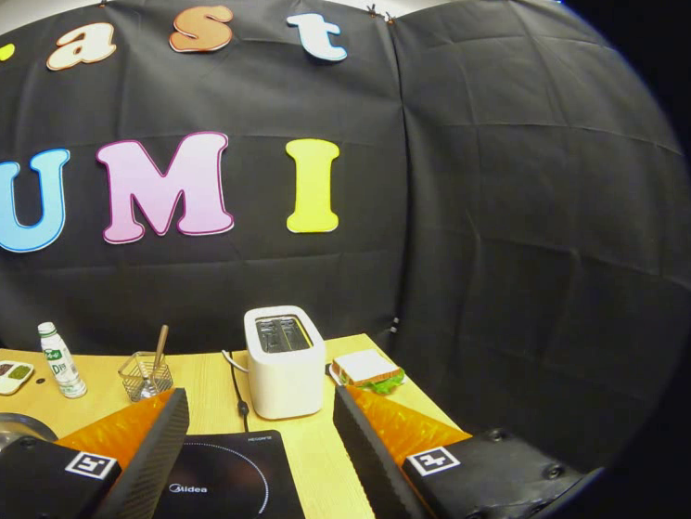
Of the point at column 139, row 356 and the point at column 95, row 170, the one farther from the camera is the point at column 95, row 170.
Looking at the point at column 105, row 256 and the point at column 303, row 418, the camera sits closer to the point at column 303, row 418.
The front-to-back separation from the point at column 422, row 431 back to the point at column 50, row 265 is 45.2 centimetres.
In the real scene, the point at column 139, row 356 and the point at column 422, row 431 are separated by 63.3 centimetres, point to point.
